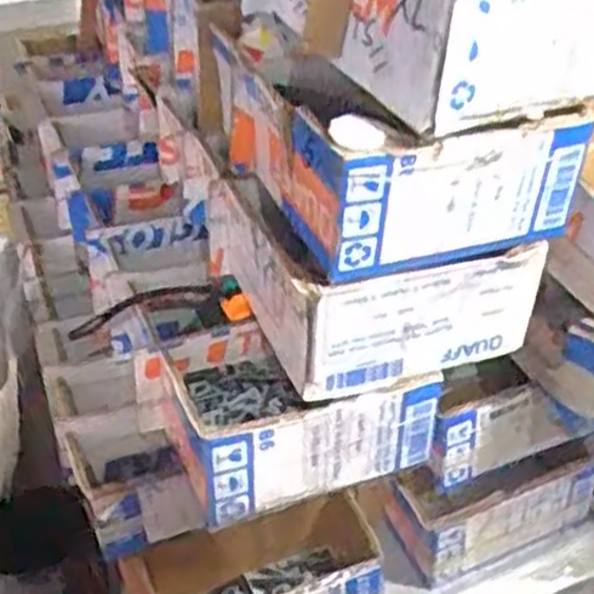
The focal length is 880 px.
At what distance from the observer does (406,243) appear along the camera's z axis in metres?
0.46

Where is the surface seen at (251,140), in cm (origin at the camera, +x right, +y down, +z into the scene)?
(-2.6, -9.3, 53.3)

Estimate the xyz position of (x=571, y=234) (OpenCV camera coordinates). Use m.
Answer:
(0.176, -0.040, 0.557)

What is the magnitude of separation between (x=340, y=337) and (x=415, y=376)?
0.07 m

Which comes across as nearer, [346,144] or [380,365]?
[346,144]

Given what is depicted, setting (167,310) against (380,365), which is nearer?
(380,365)

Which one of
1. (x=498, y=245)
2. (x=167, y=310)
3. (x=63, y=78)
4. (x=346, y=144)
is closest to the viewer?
(x=346, y=144)

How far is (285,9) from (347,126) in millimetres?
134

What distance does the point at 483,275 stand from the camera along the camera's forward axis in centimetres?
49.6

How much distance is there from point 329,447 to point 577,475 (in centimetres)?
25.2

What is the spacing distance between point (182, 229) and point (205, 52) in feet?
0.49

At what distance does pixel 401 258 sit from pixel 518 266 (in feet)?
0.26

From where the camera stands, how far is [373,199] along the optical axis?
1.425 ft

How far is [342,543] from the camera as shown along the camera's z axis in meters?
0.71

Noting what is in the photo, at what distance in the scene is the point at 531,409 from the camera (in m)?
0.64

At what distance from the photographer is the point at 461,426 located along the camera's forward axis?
61.7cm

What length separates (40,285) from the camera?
0.76 metres

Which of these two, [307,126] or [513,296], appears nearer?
[307,126]

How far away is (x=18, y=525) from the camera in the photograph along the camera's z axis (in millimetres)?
630

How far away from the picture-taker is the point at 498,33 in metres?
0.40

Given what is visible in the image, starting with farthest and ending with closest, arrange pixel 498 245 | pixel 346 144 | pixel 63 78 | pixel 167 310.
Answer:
pixel 63 78 → pixel 167 310 → pixel 498 245 → pixel 346 144

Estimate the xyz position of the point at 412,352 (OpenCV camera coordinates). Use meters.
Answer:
(0.068, 0.032, 0.512)

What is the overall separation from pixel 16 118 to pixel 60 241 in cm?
23.9
